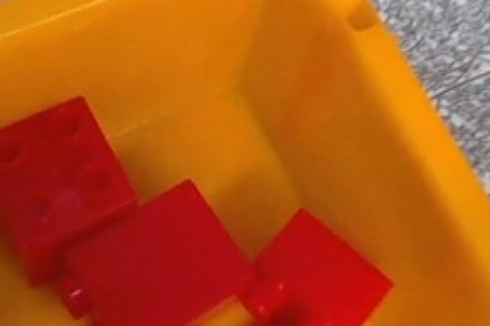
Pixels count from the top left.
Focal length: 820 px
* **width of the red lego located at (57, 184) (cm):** 3.1
